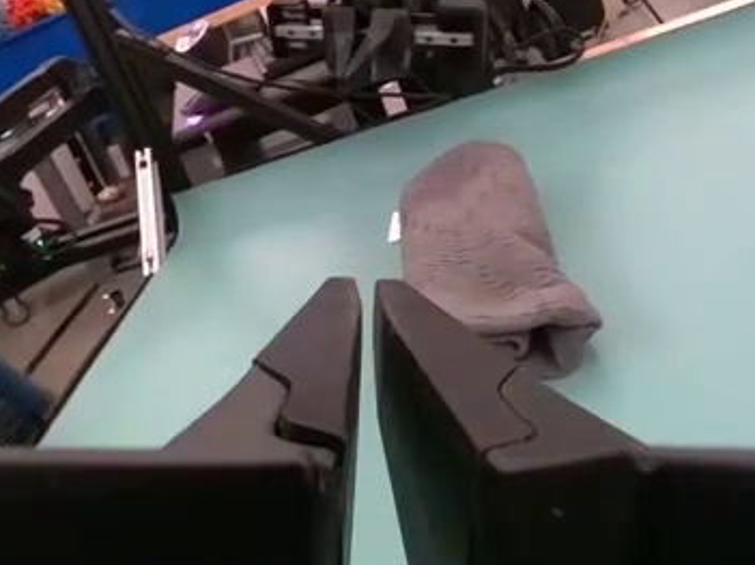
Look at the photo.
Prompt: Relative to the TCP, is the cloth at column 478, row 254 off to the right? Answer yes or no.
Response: Yes.

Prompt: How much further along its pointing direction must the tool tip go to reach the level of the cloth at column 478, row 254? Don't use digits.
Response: Twenty-seven centimetres.

